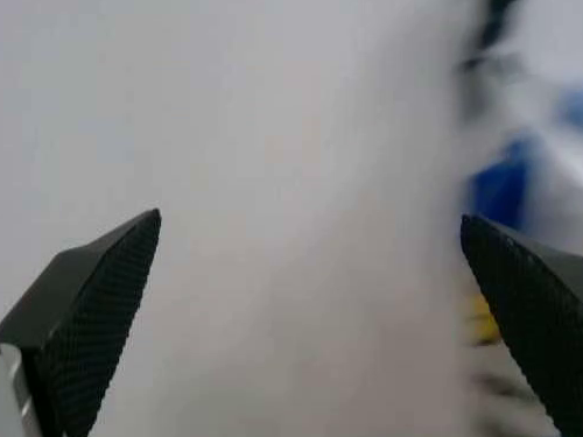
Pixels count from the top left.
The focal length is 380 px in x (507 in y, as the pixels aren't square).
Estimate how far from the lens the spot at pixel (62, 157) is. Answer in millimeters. 275 millimeters
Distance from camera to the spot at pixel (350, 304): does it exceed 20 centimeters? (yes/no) yes
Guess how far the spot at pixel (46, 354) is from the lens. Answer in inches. 3 inches
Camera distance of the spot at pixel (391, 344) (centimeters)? 38 centimeters
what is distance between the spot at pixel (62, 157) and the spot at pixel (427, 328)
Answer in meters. 0.35 meters
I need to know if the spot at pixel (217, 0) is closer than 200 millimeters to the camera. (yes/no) no
